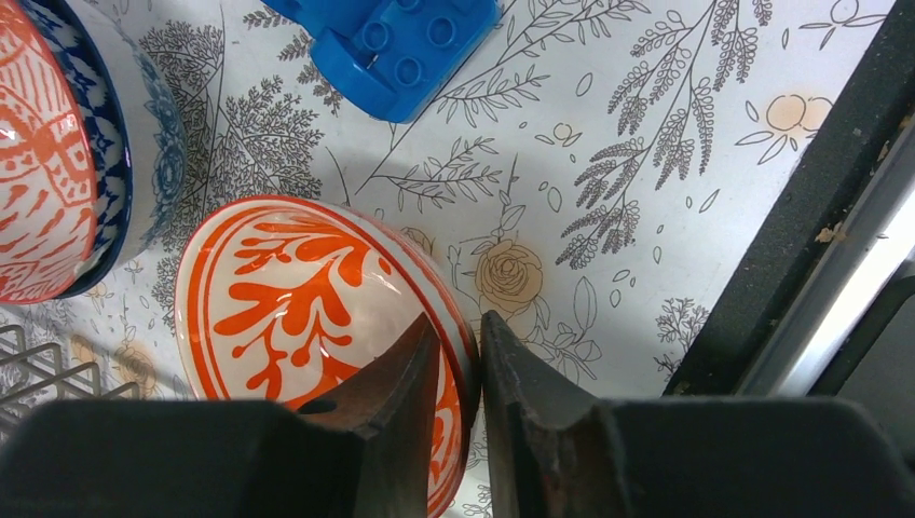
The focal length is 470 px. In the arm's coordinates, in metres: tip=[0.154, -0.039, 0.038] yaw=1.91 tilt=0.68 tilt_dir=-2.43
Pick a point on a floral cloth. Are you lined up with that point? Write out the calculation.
Floral cloth: pixel (586, 172)
Going straight down, the gripper lands at: (487, 288)
Error right in the picture: about 0.035 m
Error up in the picture: about 0.045 m
Picture right, in the arm's axes = (cos(yaw), sin(yaw)) = (cos(1.91), sin(1.91)) = (-0.333, 0.943)
Picture up, in the arm's axes = (-sin(yaw), cos(yaw)) = (-0.943, -0.333)
Move = error right * picture right + error up * picture up = 0.035 * (-0.333, 0.943) + 0.045 * (-0.943, -0.333) = (-0.054, 0.018) m
New position = tip + move = (0.154, -0.039) + (-0.054, 0.018) = (0.100, -0.021) m
Distance to move = sqrt((-0.054)^2 + 0.018^2) = 0.057 m
Lined up (within 0.02 m)? 0.057 >= 0.02, so no
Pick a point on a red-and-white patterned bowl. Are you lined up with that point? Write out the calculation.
Red-and-white patterned bowl: pixel (45, 155)
Going straight down, the gripper lands at: (487, 288)
Error right in the picture: about -0.187 m
Error up in the picture: about 0.052 m
Picture right, in the arm's axes = (cos(yaw), sin(yaw)) = (cos(1.91), sin(1.91)) = (-0.333, 0.943)
Picture up, in the arm's axes = (-sin(yaw), cos(yaw)) = (-0.943, -0.333)
Move = error right * picture right + error up * picture up = -0.187 * (-0.333, 0.943) + 0.052 * (-0.943, -0.333) = (0.013, -0.194) m
New position = tip + move = (0.154, -0.039) + (0.013, -0.194) = (0.167, -0.233) m
Distance to move = sqrt(0.013^2 + (-0.194)^2) = 0.194 m
Lined up (within 0.02 m)? 0.194 >= 0.02, so no
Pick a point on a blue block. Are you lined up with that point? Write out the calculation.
Blue block: pixel (392, 48)
Going straight down, the gripper lands at: (487, 288)
Error right in the picture: about -0.027 m
Error up in the picture: about 0.086 m
Picture right, in the arm's axes = (cos(yaw), sin(yaw)) = (cos(1.91), sin(1.91)) = (-0.333, 0.943)
Picture up, in the arm's axes = (-sin(yaw), cos(yaw)) = (-0.943, -0.333)
Move = error right * picture right + error up * picture up = -0.027 * (-0.333, 0.943) + 0.086 * (-0.943, -0.333) = (-0.072, -0.054) m
New position = tip + move = (0.154, -0.039) + (-0.072, -0.054) = (0.082, -0.093) m
Distance to move = sqrt((-0.072)^2 + (-0.054)^2) = 0.090 m
Lined up (within 0.02 m)? 0.090 >= 0.02, so no
